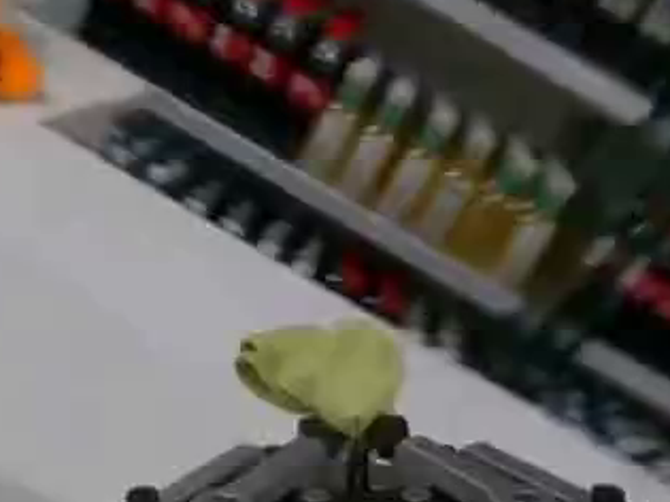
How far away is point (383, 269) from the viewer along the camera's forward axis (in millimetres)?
1303

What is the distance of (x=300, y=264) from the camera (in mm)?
1228

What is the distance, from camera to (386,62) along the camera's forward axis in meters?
1.362

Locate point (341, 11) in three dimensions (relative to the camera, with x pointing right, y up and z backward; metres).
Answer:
(0.010, 0.426, -1.251)

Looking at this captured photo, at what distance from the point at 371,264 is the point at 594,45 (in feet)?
1.718

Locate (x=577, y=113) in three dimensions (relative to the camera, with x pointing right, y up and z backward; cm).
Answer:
(47.2, 26.8, -138.5)

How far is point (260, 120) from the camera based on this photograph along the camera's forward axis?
116.3 centimetres

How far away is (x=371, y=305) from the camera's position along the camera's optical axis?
3.944 ft

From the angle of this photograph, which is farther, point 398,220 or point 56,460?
point 398,220

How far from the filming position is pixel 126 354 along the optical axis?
0.424m

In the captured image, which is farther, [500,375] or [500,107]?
[500,107]

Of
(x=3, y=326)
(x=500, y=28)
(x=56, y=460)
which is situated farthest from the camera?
(x=500, y=28)

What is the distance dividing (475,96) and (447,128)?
0.303m

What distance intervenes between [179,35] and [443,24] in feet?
1.750

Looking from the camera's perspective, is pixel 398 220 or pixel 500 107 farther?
pixel 500 107

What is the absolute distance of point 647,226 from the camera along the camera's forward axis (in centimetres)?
101.3

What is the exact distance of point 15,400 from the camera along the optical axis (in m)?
0.349

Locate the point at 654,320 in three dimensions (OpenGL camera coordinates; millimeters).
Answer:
(528, -115, -1178)

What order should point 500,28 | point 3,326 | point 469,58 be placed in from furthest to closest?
point 469,58, point 500,28, point 3,326

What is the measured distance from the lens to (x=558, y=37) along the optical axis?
1104 millimetres

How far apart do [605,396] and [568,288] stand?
41.3 cm

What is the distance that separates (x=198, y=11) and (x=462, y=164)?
0.487 metres

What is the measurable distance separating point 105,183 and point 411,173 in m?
0.636
